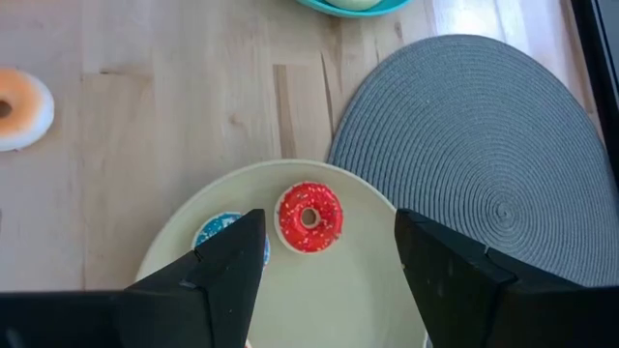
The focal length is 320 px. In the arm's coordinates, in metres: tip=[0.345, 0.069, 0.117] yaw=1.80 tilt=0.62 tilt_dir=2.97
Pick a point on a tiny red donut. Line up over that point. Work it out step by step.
Tiny red donut: at (309, 217)
Going straight down, the gripper lands at: (277, 231)
Error right in the picture ≈ 0.024 m
Error up in the picture ≈ 0.011 m
Picture right, in the arm's axes = (cos(yaw), sin(yaw)) = (cos(1.80), sin(1.80)) = (-0.227, 0.974)
Picture up, in the arm's axes = (-sin(yaw), cos(yaw)) = (-0.974, -0.227)
Move = error right × picture right + error up × picture up = 0.024 × (-0.227, 0.974) + 0.011 × (-0.974, -0.227) = (-0.016, 0.021) m
Target = tip + move = (0.345, 0.069) + (-0.016, 0.021) = (0.329, 0.090) m
Length of the move = √((-0.016)² + 0.021²) = 0.026 m
Lined up before moving (within 0.02 m)? 0.026 ≥ 0.02, so no
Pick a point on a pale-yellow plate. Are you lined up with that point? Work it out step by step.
Pale-yellow plate: at (319, 300)
Going straight down, the gripper lands at: (277, 231)
Error right in the picture ≈ 0.036 m
Error up in the picture ≈ -0.049 m
Picture right, in the arm's axes = (cos(yaw), sin(yaw)) = (cos(1.80), sin(1.80)) = (-0.227, 0.974)
Picture up, in the arm's axes = (-sin(yaw), cos(yaw)) = (-0.974, -0.227)
Move = error right × picture right + error up × picture up = 0.036 × (-0.227, 0.974) + (-0.049) × (-0.974, -0.227) = (0.040, 0.046) m
Target = tip + move = (0.345, 0.069) + (0.040, 0.046) = (0.385, 0.115) m
Length of the move = √(0.040² + 0.046²) = 0.061 m
Lined up (within 0.02 m)? 0.061 ≥ 0.02, so no
